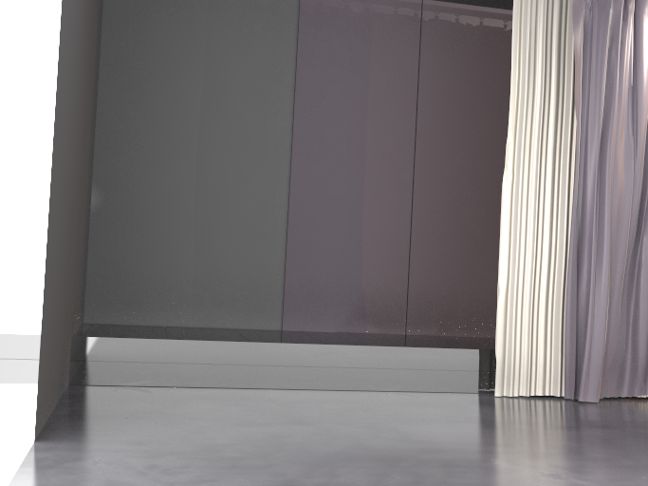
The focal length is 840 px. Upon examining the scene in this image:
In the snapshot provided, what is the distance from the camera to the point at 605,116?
18.6ft

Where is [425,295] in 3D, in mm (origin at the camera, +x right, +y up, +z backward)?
(813, -422, -6719)

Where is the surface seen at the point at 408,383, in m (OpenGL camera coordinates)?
(0.57, -0.94, -5.63)

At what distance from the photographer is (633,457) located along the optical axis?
12.7 ft

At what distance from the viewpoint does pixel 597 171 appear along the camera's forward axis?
5.59 metres

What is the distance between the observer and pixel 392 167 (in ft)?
21.9

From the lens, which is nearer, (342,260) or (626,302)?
(626,302)

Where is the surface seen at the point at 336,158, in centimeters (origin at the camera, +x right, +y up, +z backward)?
(10, 66, -659)

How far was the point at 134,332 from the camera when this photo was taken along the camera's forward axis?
5.64 m

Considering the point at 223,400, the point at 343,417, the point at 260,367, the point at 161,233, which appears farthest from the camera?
the point at 161,233

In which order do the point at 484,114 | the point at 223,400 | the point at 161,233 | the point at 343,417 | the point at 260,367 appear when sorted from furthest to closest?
the point at 484,114 → the point at 161,233 → the point at 260,367 → the point at 223,400 → the point at 343,417

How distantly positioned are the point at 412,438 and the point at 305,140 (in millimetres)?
3078

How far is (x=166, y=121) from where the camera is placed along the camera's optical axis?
634cm

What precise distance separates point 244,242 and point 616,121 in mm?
2823

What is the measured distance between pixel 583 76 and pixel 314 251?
7.70ft

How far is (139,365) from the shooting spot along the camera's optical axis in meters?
5.27

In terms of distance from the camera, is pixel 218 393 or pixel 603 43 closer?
pixel 218 393

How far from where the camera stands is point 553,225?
5.72m

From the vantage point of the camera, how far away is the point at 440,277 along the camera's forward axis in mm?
6749

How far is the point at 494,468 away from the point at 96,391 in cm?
253

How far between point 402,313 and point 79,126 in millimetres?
2997

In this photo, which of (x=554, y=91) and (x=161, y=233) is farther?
(x=161, y=233)

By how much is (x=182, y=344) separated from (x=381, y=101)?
260cm
